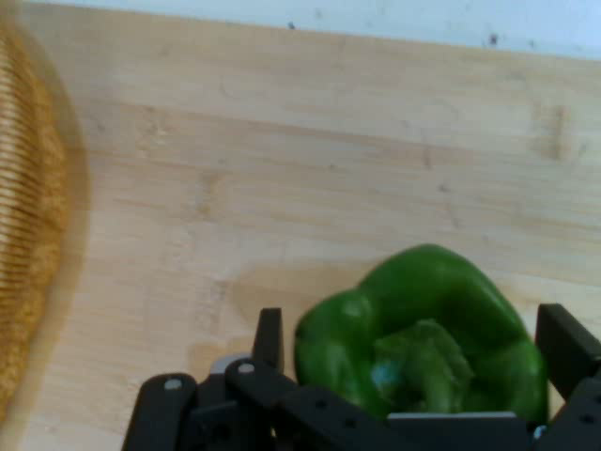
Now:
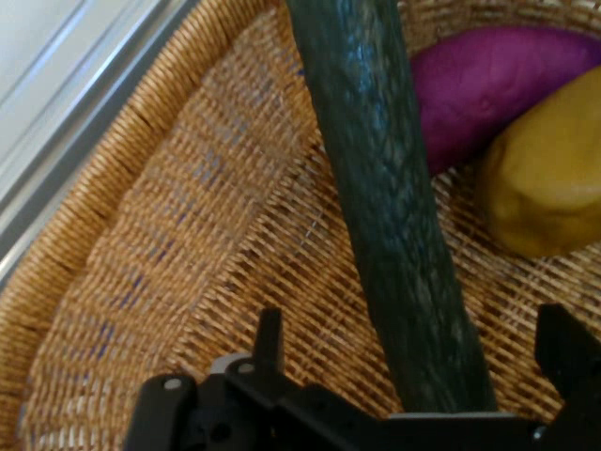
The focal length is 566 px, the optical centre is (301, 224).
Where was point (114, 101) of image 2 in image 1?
out of view
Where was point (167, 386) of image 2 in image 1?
on the gripper
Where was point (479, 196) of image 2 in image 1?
out of view
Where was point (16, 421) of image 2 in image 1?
out of view
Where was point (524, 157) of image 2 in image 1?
out of view
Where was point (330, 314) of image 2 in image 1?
out of view
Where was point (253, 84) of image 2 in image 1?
out of view
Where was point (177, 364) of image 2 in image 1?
out of view
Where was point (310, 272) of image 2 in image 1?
out of view
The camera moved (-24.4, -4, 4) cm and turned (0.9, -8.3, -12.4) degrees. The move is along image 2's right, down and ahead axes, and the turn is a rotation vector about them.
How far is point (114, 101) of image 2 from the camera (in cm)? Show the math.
Match in image 1: out of view, so can't triangulate
Estimated depth ≈ 36.2 cm
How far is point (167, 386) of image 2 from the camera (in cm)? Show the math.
Match in image 1: it moves with the camera, so can't triangulate
Estimated depth ≈ 12.1 cm
